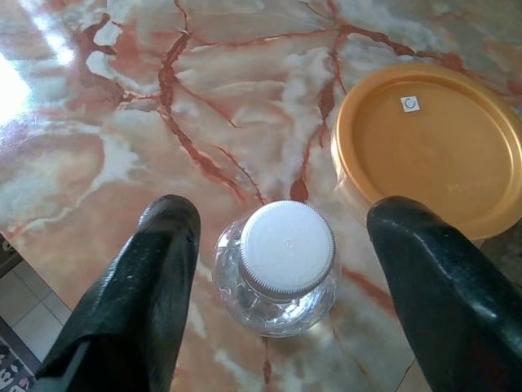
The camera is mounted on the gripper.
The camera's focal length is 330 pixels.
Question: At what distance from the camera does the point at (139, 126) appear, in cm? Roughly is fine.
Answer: about 28 centimetres

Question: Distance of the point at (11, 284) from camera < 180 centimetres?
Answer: yep

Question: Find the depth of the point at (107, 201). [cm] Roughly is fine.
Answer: about 25 centimetres

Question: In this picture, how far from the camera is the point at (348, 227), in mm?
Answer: about 251 millimetres

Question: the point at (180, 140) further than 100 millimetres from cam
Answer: yep

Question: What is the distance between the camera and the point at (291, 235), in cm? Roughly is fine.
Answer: about 10 centimetres

